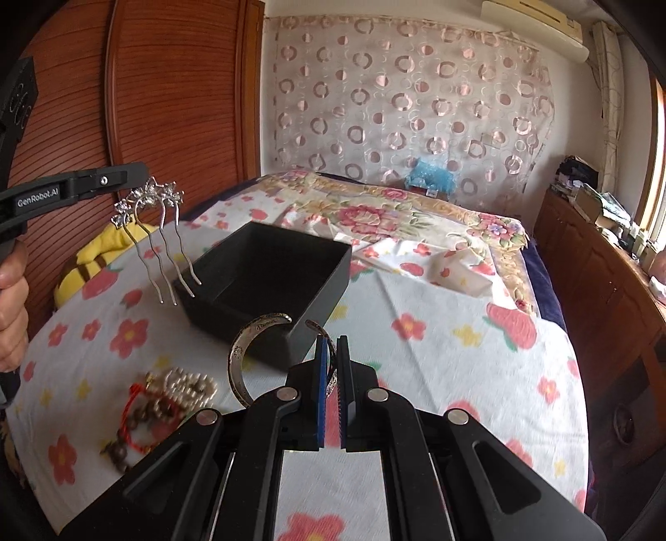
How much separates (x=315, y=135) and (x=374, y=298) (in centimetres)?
203.2

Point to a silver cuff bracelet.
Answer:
[239,362]

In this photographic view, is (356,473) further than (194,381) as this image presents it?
No

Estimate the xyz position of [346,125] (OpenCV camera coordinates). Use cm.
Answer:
(11.4, -122.2, 176.5)

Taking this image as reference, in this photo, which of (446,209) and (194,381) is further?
(446,209)

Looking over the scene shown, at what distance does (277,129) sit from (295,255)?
7.075ft

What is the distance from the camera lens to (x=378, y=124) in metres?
1.682

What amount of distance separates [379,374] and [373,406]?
14.8 centimetres

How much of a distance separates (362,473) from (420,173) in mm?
1991

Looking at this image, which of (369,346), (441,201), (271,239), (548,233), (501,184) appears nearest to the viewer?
(369,346)

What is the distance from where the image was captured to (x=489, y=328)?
24.5 centimetres

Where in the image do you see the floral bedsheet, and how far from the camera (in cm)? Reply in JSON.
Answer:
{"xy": [437, 375], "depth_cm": 20.3}

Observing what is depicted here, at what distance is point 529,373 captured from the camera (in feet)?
0.638

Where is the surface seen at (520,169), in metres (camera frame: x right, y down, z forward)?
(1.428, -0.839, 1.415)

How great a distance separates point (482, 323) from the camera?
0.251 metres

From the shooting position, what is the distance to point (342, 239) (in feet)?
2.876

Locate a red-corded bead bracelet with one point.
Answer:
(140, 417)

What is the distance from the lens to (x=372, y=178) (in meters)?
1.969

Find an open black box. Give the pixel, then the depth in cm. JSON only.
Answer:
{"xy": [267, 275], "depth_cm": 29.4}

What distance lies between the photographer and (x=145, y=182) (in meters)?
0.139

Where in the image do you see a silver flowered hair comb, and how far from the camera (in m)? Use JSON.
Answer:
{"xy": [162, 233], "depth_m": 0.363}

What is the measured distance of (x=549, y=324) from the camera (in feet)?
0.806
